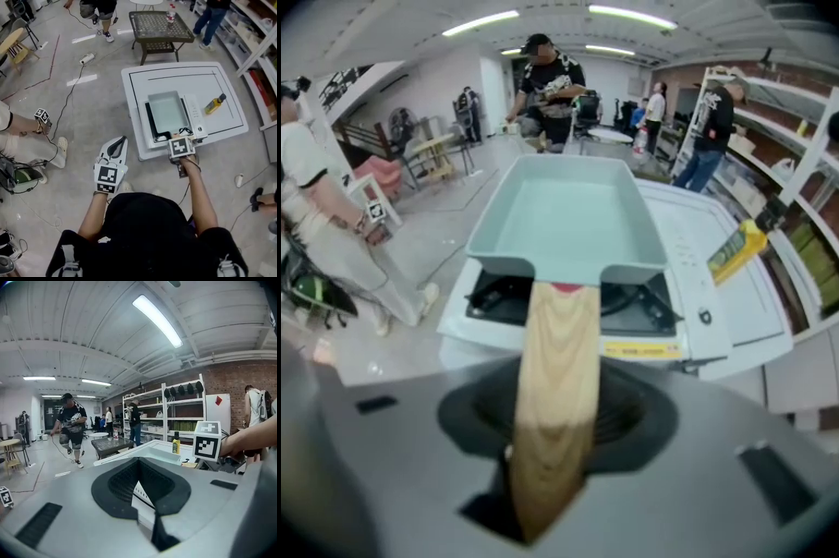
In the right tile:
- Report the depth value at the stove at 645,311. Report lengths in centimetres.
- 15.6 cm
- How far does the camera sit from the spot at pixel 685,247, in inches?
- 8.2 in
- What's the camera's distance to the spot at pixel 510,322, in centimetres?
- 14.8 cm
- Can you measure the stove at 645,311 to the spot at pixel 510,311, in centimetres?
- 13.6 cm
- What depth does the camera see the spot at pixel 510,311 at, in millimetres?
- 153 mm
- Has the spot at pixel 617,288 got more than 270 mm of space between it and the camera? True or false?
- false
